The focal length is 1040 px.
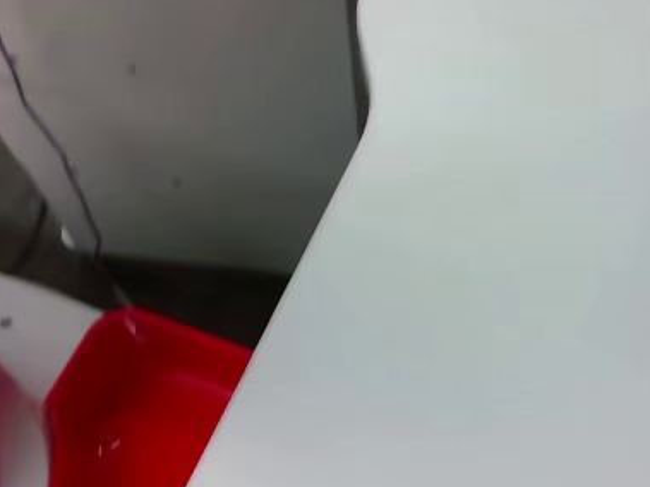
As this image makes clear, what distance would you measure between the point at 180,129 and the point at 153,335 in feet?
0.636

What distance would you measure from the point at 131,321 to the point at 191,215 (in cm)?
25.1

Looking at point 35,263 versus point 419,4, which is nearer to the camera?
point 419,4

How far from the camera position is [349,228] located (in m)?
0.310

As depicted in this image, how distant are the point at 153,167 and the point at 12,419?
0.316 metres

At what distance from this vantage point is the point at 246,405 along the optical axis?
0.287m

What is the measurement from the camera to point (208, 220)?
1060 mm

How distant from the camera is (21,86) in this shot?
911 mm

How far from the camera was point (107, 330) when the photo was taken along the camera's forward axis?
81.6 cm

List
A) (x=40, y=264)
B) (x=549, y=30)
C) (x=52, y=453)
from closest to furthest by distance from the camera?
(x=549, y=30), (x=52, y=453), (x=40, y=264)

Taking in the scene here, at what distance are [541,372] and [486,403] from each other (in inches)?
0.70

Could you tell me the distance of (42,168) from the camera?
1.033 metres

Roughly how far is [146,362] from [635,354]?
0.630 meters

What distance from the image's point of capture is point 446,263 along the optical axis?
11.82 inches

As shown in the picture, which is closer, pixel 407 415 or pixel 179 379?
pixel 407 415

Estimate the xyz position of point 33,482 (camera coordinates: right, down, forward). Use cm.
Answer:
(-20.0, 16.6, 74.6)

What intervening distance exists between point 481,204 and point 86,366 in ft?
1.845

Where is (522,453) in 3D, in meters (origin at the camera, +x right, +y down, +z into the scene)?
(0.052, 0.056, 0.271)

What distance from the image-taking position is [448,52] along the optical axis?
337 millimetres

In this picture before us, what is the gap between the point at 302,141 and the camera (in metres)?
0.904

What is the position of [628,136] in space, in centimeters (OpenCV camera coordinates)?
(9.4, -3.3, 31.4)

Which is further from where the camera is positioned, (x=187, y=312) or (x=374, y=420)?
(x=187, y=312)

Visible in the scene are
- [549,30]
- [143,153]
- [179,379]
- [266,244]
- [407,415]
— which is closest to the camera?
[407,415]
